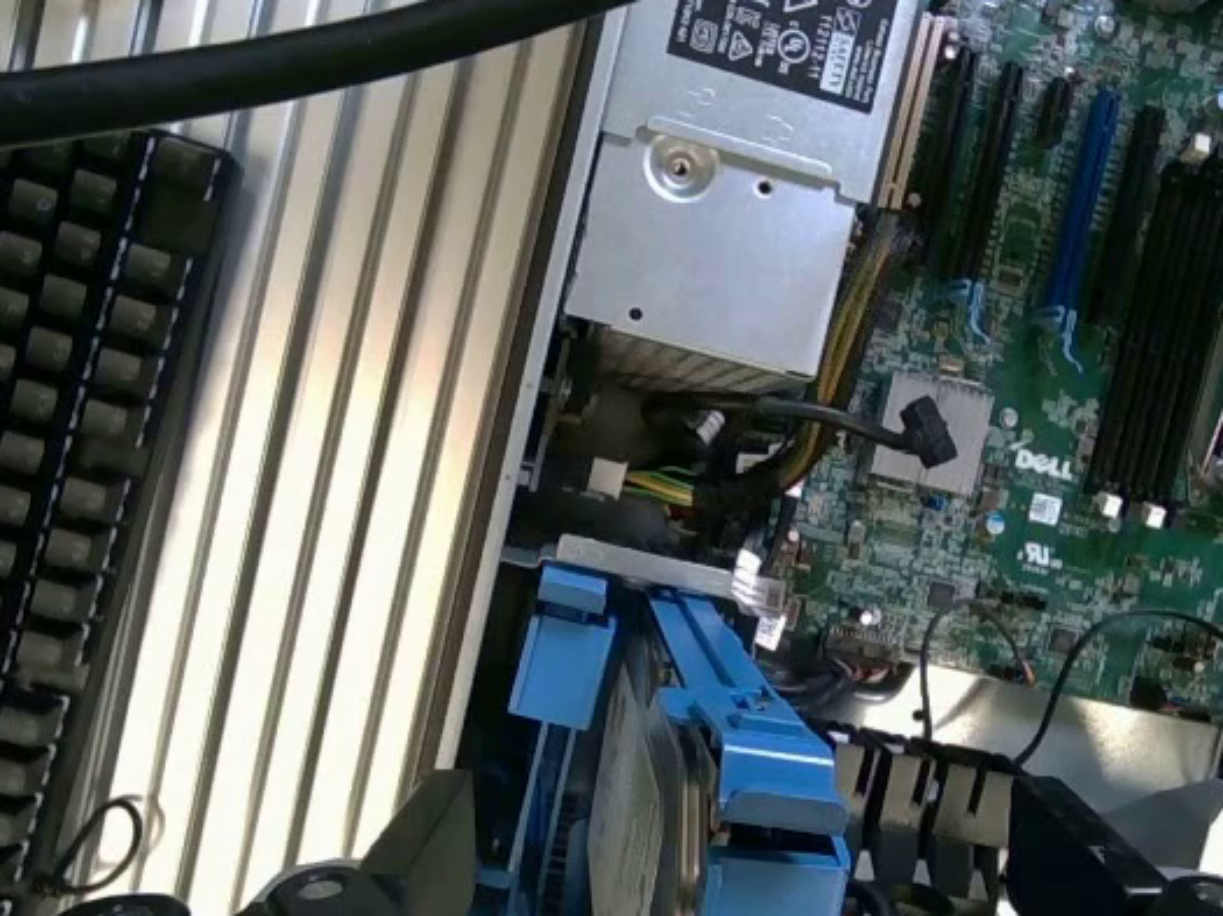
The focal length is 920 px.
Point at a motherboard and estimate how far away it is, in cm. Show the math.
Pixel: (1172, 194)
Opposite edges: (1089, 625), (1175, 18)
Size in the image = sqrt((1175 - 1089)^2 + (625 - 18)^2) = 613 px
Actual size: about 25.9 cm
Distance = focal length * actual size / size in the image = 920 * 25.9 / 613 = 38.9 cm
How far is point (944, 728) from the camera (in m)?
0.403
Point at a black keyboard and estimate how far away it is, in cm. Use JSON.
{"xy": [71, 255], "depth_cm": 32.4}
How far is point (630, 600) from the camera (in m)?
0.238
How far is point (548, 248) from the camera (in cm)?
21.4
